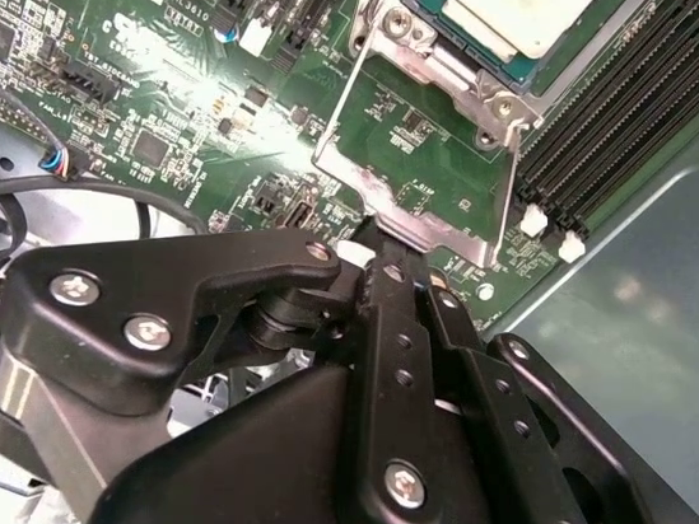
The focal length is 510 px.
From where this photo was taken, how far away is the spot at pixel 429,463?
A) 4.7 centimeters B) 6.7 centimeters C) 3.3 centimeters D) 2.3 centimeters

B

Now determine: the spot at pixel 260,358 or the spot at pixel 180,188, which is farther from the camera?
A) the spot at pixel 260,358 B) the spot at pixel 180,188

B

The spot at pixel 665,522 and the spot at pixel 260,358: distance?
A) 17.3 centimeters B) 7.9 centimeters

B

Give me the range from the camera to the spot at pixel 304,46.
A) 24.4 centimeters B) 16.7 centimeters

B

